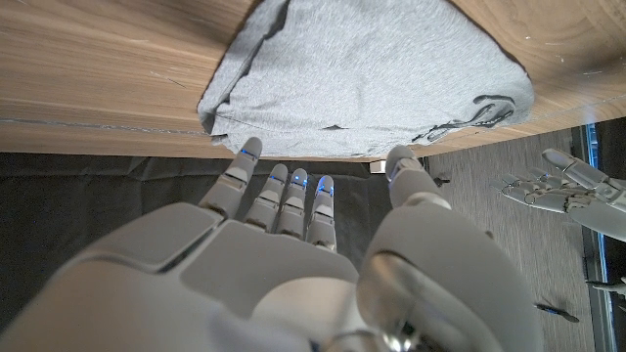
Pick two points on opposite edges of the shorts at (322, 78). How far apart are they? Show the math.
Actual size ≈ 38.2 cm
Edge pixels: (211, 78), (528, 78)
Size in pixels = 528 − 211 = 317 px
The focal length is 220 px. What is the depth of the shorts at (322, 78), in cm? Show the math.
Depth = focal length × actual size / size in pixels = 220 × 38.2 / 317 = 26.5 cm
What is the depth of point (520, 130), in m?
0.574
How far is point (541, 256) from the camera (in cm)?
150.2
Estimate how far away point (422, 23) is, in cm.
17.2
